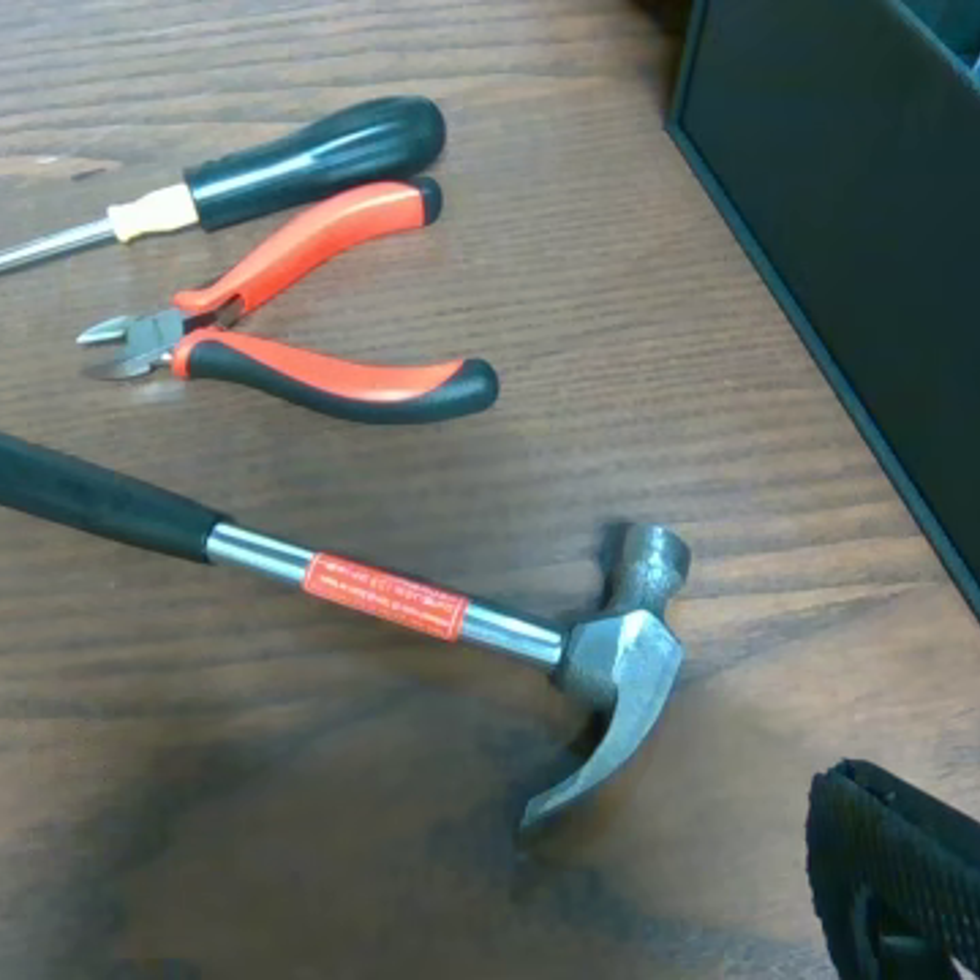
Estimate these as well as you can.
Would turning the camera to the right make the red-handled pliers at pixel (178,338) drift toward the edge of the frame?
yes
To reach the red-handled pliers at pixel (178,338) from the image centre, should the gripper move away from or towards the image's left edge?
towards
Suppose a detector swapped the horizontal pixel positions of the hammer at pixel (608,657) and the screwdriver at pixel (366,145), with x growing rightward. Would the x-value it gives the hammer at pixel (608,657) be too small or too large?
too small
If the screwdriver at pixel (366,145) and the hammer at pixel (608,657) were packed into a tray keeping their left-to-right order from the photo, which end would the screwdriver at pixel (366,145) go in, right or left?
left
